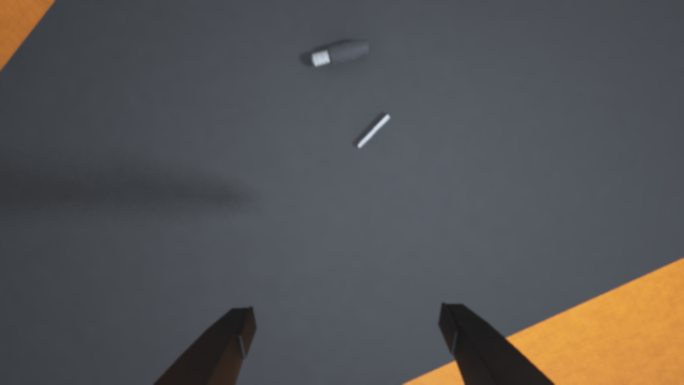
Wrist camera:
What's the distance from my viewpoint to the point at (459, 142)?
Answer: 21.3 cm
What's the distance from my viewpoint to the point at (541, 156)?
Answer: 21.6 cm
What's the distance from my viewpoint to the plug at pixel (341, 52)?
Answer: 18.1 cm
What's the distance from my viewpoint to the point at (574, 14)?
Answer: 18.1 cm
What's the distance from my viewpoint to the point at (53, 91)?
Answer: 20.5 cm
